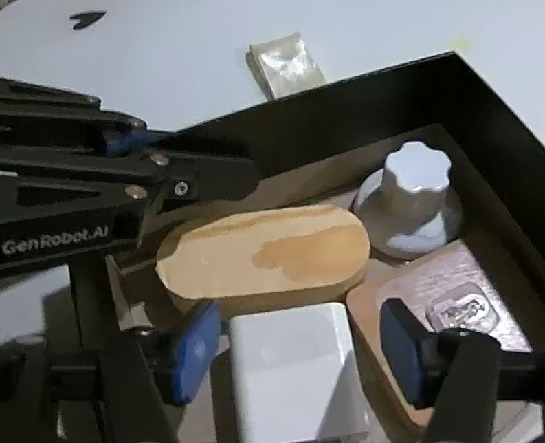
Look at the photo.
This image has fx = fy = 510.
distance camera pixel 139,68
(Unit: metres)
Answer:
~0.307 m.
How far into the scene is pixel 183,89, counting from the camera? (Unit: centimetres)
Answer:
~29.3 cm.
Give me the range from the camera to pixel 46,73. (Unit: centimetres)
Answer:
~30.4 cm.
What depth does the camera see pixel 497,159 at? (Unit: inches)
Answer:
~7.8 in.
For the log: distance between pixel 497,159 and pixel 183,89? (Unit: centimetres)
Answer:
~18.3 cm.
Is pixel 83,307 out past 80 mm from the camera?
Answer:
Yes.
